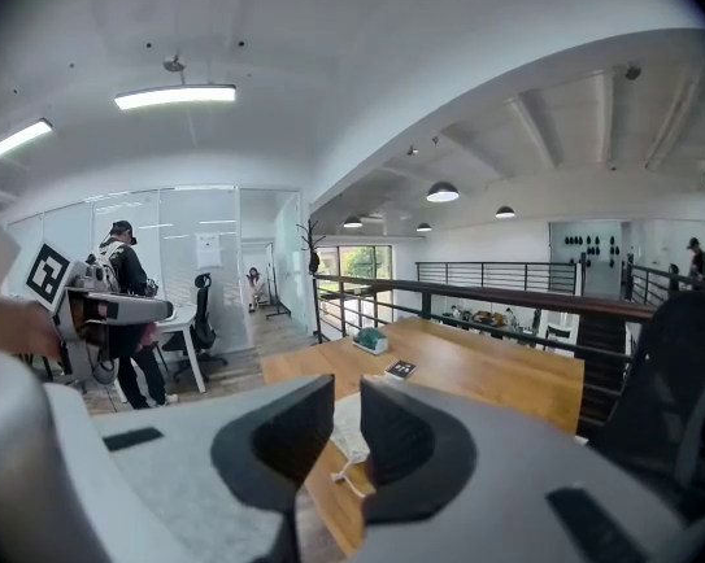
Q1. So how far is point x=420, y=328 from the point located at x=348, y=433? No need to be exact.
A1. Around 0.8 m.

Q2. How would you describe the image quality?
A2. Well lit, with strong fisheye distortion and dark corners.

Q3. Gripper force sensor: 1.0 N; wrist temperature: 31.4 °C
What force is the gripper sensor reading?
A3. The gripper force sensor reads 1.0 N.

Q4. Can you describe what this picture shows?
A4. A wide-angle view past dark gripper jaws shows a wooden table beside a railing on an upper floor, with a person in dark clothes and a cap standing near a white desk on the left.

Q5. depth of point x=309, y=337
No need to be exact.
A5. Approximately 3.0 m.

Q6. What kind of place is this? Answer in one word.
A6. Office

